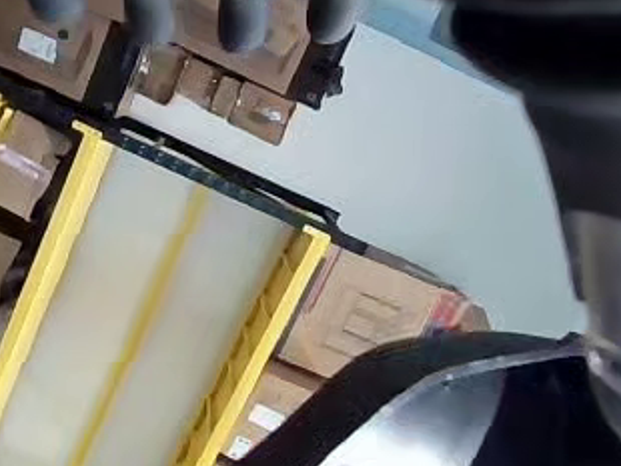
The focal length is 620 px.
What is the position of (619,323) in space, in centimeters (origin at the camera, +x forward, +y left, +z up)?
(15.7, -6.8, -2.0)

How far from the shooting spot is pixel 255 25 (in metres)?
0.220

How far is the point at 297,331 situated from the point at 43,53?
107.6cm

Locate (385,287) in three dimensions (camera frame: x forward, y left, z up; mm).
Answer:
(1911, -212, -159)

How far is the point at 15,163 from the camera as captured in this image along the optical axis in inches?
60.28

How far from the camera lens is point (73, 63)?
1.566 m

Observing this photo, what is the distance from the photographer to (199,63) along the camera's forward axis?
1669 mm

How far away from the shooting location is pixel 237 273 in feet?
6.798

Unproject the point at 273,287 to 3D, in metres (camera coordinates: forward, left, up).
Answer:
(1.978, 0.120, -0.170)

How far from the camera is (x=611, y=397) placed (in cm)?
18.1

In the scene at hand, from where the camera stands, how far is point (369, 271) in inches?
74.43

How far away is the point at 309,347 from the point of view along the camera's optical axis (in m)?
1.936

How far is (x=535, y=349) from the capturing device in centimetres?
25.9
